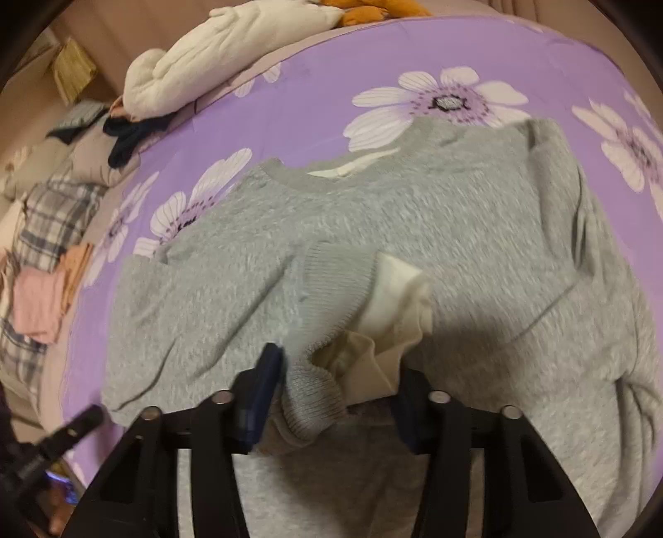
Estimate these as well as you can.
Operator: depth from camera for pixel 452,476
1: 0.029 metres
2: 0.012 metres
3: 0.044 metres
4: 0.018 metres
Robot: 3
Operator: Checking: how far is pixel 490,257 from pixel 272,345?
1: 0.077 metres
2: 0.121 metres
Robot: 2
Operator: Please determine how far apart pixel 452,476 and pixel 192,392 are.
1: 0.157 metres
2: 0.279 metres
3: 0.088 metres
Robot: 1
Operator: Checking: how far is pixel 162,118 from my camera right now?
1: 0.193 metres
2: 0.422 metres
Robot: 2
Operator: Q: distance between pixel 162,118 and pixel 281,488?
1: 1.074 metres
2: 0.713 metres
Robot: 2
